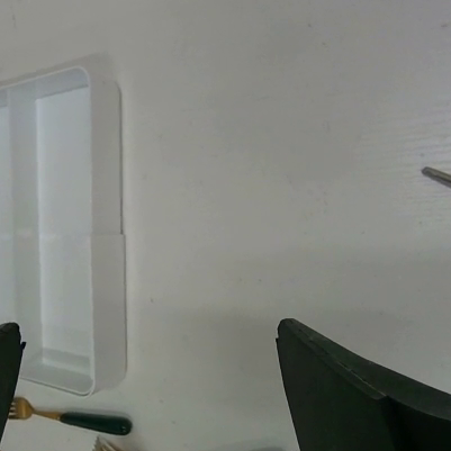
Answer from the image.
The answer for where the gold fork near (x=20, y=409) is vertically in the image relative to the white tray near (x=30, y=145) is down.
The sideways direction that takes the gripper toward the white tray near (x=30, y=145) is left.
From the camera's view, the hand is located, with respect to the gold fork near (x=20, y=409), on the right.
